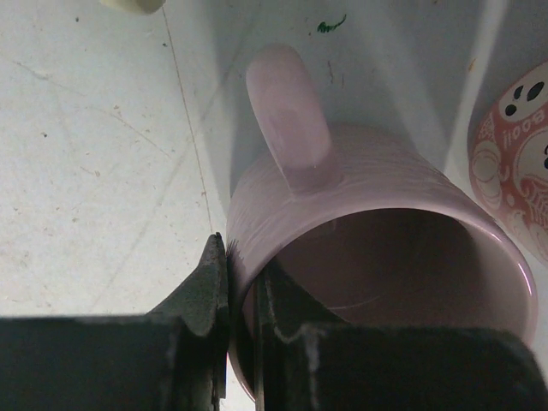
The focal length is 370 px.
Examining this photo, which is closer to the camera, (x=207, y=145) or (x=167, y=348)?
(x=167, y=348)

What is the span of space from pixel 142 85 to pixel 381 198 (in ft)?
0.409

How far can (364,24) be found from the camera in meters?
0.156

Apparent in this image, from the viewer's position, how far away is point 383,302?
159 millimetres

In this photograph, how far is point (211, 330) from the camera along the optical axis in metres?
0.064

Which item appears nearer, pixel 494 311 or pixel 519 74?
pixel 494 311

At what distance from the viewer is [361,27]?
0.156m

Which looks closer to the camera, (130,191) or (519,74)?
(519,74)

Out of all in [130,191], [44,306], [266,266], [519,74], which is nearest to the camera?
[266,266]

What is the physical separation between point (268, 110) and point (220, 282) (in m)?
0.047

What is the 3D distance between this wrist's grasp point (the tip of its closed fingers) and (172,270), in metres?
0.080

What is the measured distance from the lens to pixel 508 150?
0.475ft

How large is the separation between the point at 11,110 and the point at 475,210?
7.90 inches

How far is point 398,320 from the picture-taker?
0.151m

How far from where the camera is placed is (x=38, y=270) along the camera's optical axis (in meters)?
0.212

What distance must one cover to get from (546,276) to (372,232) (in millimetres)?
113

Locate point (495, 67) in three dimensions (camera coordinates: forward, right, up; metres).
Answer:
(0.163, 0.094, 0.059)

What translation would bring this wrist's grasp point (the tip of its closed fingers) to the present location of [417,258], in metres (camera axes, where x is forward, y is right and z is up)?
(0.012, 0.073, -0.005)

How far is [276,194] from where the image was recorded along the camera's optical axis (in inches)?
4.53

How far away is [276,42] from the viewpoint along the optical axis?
15.8 cm

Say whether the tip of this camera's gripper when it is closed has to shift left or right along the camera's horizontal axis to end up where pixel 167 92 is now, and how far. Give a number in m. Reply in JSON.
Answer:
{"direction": "left", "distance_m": 0.037}

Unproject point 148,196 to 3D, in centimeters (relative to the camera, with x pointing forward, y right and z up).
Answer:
(19.0, -6.6, 0.5)

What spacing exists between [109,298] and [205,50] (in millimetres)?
156

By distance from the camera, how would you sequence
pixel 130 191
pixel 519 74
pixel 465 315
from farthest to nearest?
pixel 130 191, pixel 519 74, pixel 465 315

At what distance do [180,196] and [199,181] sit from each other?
0.014 meters

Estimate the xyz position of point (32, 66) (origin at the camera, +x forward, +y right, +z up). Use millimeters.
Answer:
(162, -112, 65)

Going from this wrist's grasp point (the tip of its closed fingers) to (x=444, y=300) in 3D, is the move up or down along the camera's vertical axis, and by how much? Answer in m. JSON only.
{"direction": "down", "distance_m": 0.019}
